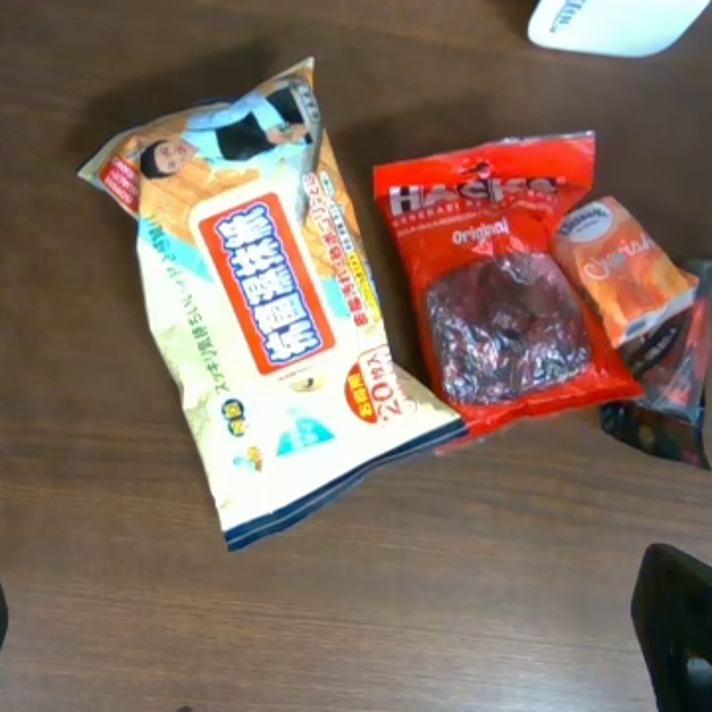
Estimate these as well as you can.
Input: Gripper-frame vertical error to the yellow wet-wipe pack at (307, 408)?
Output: down 9.6 centimeters
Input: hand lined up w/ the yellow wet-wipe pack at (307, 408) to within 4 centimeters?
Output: no
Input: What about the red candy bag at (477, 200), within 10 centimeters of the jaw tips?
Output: no
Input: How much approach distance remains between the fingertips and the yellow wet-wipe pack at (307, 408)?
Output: approx. 21.3 centimeters
